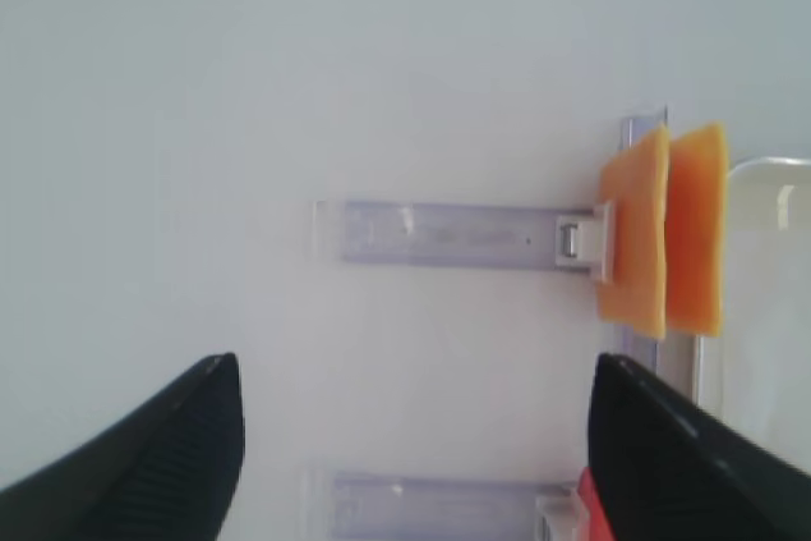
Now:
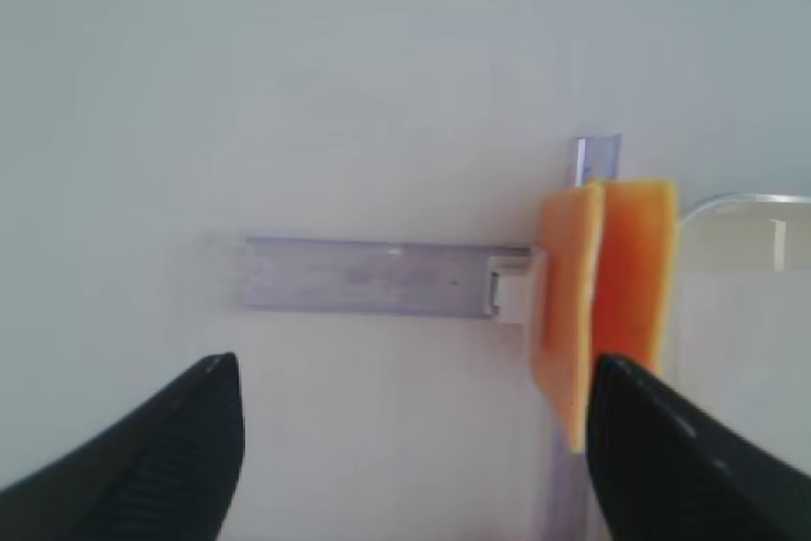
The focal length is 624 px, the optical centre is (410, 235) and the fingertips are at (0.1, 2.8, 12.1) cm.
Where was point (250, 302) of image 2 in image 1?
[350, 257]
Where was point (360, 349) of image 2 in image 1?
[447, 298]
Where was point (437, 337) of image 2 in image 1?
[514, 287]
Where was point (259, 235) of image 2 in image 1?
[356, 200]
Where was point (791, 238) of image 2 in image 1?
[793, 201]
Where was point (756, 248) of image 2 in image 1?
[767, 211]
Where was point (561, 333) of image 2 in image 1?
[634, 266]
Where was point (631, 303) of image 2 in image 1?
[693, 231]
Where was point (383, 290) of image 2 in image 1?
[468, 247]
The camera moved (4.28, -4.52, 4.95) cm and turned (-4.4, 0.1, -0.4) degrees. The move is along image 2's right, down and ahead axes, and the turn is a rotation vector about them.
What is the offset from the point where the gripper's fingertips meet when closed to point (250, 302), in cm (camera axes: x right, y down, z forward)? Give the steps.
Same point in image 1: (350, 257)
Lens distortion: small
Without the rotation = (350, 257) rotated by (4.4, -0.1, 0.4) degrees = (349, 209)
Parallax in x = 349 - 250 = 99 px
Pixels from centre = 349 - 410 = -61 px
Depth = (focal length · move right - pixels from centre · move ahead) / parallax = (624 · 4.28 - (-61) · 4.95) / 99 = (2670.72 - (-301.95)) / 99 = 2972.67 / 99 = 30.0 cm
Right of the camera = (x - centre x) · depth / focal length = (250 - 410) · 30.0 / 624 = -7.7 cm
Down from the camera = (y - centre y) · depth / focal length = (302 - 235) · 30.0 / 624 = 3.2 cm
From the fingertips = (right, down, depth) - fingertips = (-7.7, 3.2, 30.0) - (0.1, 2.8, 12.1) = (-7.8, 0.4, 17.9) cm
Would closing now pinch that exact spot? no
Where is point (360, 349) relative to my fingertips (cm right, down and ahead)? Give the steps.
Same point in image 1: (447, 298)
Lens distortion: small
Without the rotation = (447, 298) rotated by (4.4, -0.1, 0.4) degrees = (445, 250)
Parallax in y = 250 - 349 = -99 px
Pixels from centre = 250 - 235 = 15 px
Depth = (focal length · move down - pixels from centre · move ahead) / parallax = (624 · (-4.52) - 15 · 4.95) / (-99) = (-2820.48 - 74.25) / (-99) = -2894.73 / (-99) = 29.2 cm
Right of the camera = (x - centre x) · depth / focal length = (360 - 410) · 29.2 / 624 = -2.3 cm
Down from the camera = (y - centre y) · depth / focal length = (349 - 235) · 29.2 / 624 = 5.3 cm
From the fingertips = (right, down, depth) - fingertips = (-2.3, 5.3, 29.2) - (0.1, 2.8, 12.1) = (-2.4, 2.5, 17.1) cm
Would closing now pinch that exact spot? no
